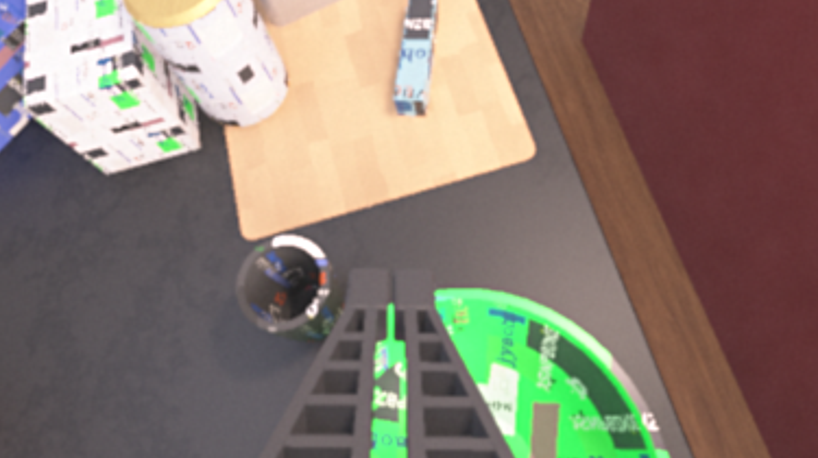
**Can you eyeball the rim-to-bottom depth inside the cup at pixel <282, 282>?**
Roughly 6.5 cm.

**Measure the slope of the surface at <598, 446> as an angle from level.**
Roughly 54°.

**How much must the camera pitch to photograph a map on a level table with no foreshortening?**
Roughly 21°.

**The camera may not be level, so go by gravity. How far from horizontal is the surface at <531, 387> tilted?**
Roughly 47°.

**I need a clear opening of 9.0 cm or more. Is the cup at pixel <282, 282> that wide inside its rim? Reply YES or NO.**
NO.

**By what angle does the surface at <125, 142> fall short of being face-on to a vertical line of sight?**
Roughly 90°.

